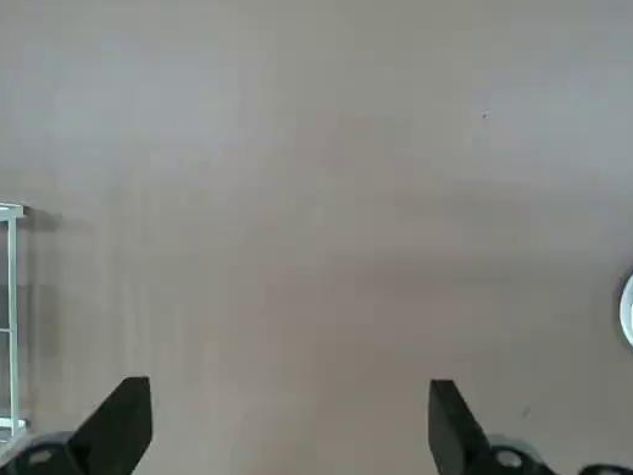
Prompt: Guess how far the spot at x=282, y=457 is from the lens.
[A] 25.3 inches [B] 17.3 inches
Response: A

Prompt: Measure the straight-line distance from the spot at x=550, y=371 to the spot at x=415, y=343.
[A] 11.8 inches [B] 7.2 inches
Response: B

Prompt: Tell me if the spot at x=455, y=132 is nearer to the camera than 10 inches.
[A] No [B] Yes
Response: A

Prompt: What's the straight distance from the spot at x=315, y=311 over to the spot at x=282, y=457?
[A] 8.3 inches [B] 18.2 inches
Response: A

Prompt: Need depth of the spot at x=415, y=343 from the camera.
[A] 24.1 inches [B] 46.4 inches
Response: A

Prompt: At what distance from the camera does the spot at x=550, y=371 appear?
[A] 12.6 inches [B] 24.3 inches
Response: B

